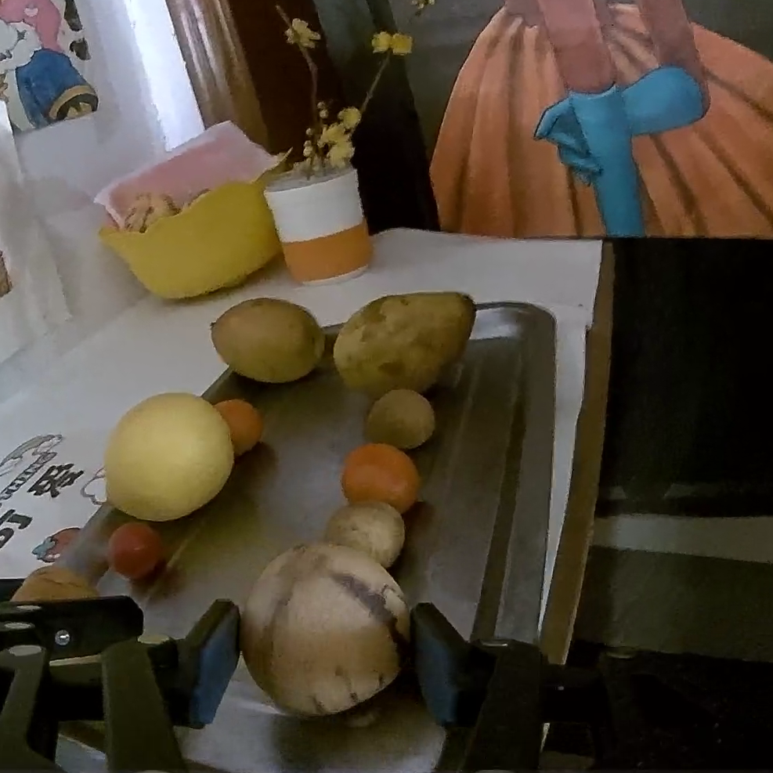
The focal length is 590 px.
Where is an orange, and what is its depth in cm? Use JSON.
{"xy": [381, 471], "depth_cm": 21.4}
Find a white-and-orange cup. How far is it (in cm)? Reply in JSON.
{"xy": [319, 221], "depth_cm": 46.4}
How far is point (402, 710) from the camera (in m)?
0.150
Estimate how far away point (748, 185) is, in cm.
58.9
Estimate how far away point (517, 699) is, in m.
0.077
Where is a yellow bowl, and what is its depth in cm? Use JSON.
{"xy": [207, 249], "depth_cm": 49.9}
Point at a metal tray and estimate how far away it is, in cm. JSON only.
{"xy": [476, 539], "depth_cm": 19.9}
